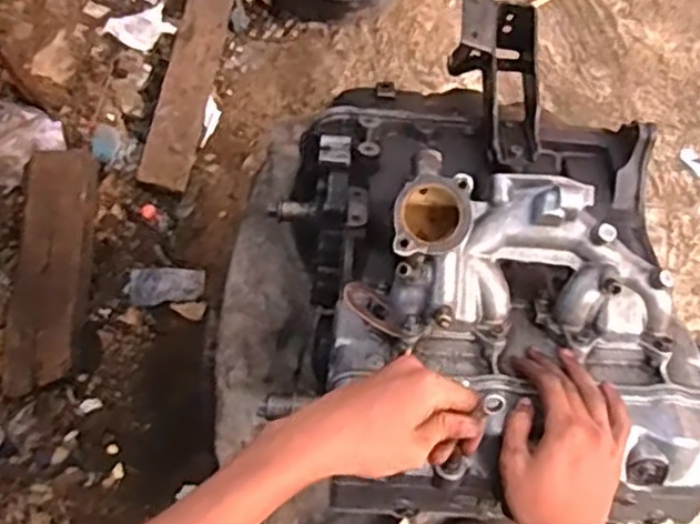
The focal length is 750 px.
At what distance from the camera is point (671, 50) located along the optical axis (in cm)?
164.5

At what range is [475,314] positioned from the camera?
2.026 feet

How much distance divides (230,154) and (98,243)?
311 millimetres

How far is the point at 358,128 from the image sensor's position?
786 millimetres

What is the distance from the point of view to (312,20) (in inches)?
64.36

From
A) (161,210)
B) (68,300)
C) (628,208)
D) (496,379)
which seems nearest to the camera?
(496,379)

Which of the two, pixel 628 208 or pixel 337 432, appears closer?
pixel 337 432

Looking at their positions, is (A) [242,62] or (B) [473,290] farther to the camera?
(A) [242,62]

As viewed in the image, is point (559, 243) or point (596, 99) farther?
point (596, 99)

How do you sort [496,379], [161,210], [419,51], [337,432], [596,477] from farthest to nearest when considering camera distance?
[419,51] → [161,210] → [496,379] → [596,477] → [337,432]

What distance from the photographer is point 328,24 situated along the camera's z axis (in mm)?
1640

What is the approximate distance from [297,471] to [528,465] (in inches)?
6.82

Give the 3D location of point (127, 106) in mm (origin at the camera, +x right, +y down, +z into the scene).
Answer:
(-442, -310, 1510)

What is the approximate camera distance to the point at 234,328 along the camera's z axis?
881 mm

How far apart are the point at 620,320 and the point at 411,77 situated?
114.3cm

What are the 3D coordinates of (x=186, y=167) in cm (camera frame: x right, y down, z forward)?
(-32.4, -19.0, 151.3)

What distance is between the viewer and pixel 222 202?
4.998 feet

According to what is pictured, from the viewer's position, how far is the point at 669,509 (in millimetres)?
605

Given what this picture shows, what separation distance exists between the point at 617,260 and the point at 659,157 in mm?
1064

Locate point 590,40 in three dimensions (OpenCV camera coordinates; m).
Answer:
(0.544, -0.501, 1.656)

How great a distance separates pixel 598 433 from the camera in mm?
549

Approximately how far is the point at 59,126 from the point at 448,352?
3.650 ft

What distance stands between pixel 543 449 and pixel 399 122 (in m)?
0.385
